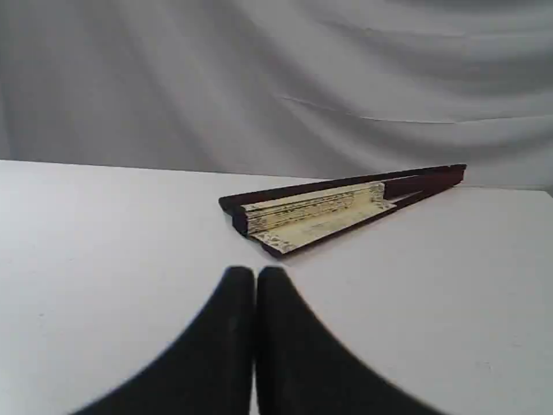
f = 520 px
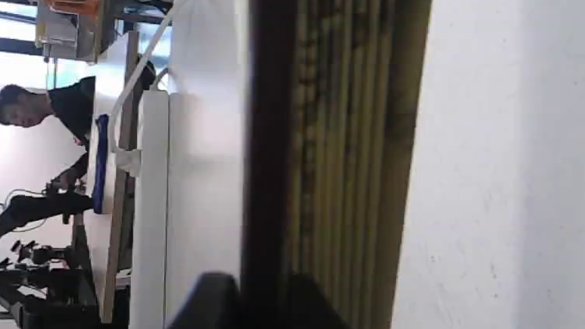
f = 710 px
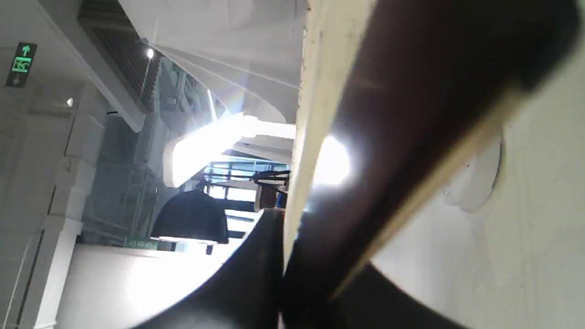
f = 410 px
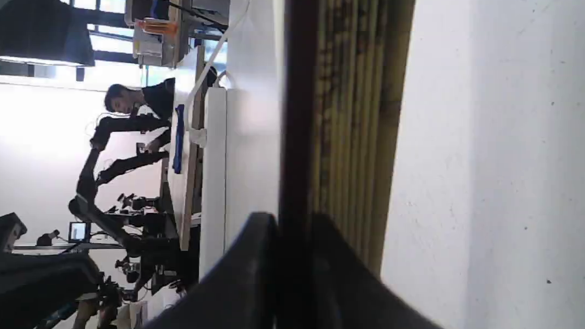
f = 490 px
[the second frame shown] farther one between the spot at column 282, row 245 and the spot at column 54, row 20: The spot at column 54, row 20
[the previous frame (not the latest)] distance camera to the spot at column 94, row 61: 4155 mm
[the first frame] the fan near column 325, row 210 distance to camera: 611 mm
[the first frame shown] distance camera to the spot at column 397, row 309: 473 mm
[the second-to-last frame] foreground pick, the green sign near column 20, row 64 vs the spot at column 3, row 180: The green sign near column 20, row 64
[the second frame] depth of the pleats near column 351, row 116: 114 mm
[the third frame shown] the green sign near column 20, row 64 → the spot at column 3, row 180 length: 1527 mm
